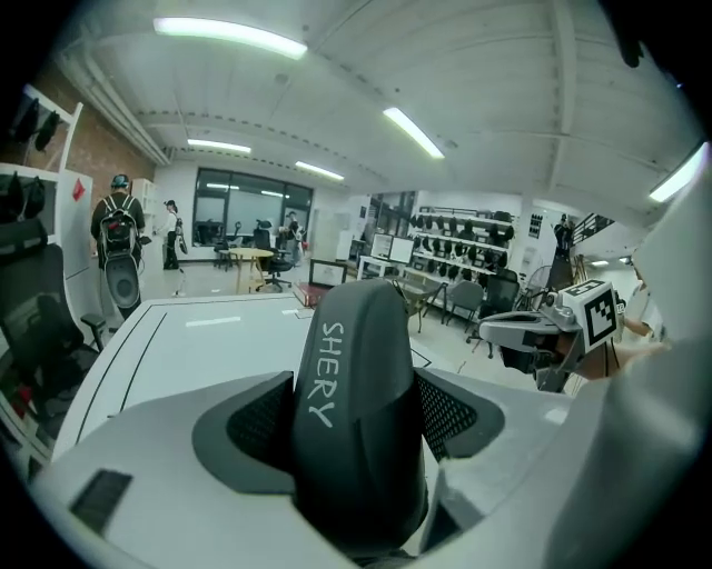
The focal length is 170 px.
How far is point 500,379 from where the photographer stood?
1330mm

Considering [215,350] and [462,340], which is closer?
[215,350]

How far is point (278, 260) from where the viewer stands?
9.112 ft

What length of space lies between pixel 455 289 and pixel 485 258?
819 millimetres

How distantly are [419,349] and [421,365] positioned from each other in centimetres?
6.9

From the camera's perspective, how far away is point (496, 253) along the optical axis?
7.265 ft

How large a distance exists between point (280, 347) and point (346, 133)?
136.49 inches

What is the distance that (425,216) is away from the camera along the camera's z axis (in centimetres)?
310.7

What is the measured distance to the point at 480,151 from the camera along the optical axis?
185.4 centimetres

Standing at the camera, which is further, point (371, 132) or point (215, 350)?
point (371, 132)

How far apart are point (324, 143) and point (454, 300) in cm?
383.4

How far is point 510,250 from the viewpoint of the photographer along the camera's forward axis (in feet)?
6.835

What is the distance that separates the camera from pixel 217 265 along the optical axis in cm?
358.6

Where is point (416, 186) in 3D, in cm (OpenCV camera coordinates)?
(168.8, -273.8, 407.3)

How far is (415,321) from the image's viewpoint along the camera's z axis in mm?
2521

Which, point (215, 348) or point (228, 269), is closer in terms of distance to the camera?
point (215, 348)

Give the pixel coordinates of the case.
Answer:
(356, 410)

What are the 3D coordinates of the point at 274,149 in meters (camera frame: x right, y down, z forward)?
(-1.898, -3.196, 3.067)
